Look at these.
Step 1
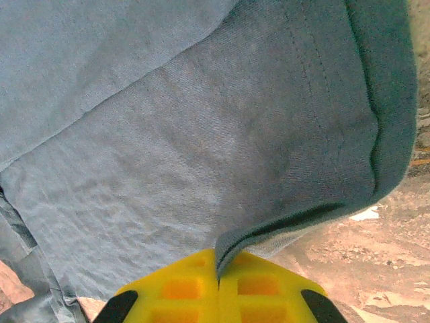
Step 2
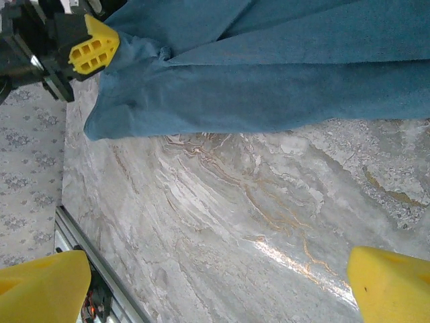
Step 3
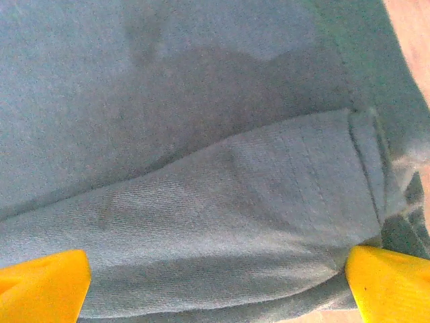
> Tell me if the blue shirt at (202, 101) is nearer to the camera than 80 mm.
No.
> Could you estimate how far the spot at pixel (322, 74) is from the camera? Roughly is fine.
89 mm.
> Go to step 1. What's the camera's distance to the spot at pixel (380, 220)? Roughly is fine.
104 mm.
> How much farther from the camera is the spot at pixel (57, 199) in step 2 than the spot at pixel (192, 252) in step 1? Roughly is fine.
588 mm.
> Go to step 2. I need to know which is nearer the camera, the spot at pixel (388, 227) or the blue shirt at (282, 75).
The spot at pixel (388, 227).
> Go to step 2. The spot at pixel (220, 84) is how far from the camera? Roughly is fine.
244 mm.
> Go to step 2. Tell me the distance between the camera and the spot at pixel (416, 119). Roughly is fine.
153 mm.
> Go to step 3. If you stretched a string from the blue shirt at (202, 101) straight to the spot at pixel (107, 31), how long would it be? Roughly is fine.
47 mm.
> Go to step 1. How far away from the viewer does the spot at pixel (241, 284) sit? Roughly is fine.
71 mm.
